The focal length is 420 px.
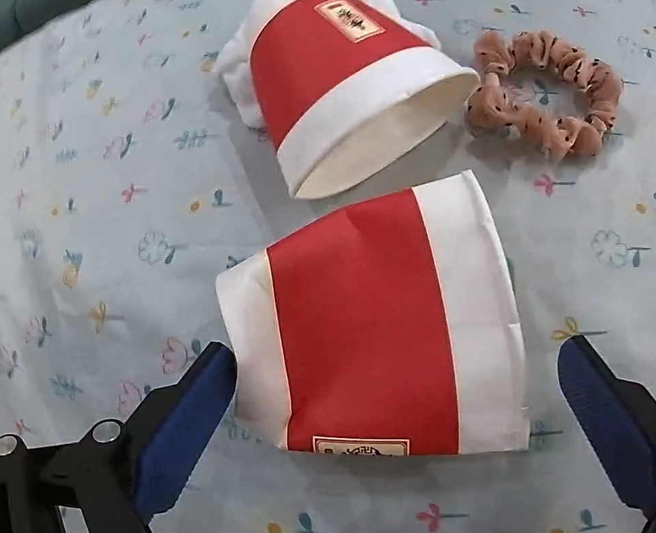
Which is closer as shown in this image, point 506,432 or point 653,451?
point 653,451

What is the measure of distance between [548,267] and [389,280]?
70 millimetres

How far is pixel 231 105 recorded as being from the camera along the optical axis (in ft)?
0.66

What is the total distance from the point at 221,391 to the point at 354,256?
0.06 metres

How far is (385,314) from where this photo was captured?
0.12 m

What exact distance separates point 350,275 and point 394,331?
0.02 meters

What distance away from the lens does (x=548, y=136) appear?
5.59 inches

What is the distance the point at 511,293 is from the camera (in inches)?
4.31

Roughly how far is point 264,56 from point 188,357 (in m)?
0.12

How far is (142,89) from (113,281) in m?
0.12

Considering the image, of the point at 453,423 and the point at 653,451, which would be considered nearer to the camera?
the point at 653,451

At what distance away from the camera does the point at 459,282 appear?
0.370 feet

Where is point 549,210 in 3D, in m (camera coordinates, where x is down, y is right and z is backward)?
(-0.021, 0.088, -0.149)

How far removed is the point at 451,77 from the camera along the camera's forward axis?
0.439 feet

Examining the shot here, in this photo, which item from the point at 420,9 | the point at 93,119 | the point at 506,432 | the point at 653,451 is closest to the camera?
the point at 653,451

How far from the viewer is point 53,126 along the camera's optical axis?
0.23 metres

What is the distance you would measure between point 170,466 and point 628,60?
26.5 centimetres

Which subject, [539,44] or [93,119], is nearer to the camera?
[539,44]

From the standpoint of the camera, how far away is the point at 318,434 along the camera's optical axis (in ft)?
0.38

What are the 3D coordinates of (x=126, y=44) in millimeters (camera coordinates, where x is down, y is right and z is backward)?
(-153, -154, -248)

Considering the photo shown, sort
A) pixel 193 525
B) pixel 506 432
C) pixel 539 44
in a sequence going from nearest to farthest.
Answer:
pixel 506 432 → pixel 193 525 → pixel 539 44

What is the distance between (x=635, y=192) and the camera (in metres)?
0.14

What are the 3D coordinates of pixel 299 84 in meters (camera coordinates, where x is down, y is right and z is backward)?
(-0.065, -0.012, -0.141)
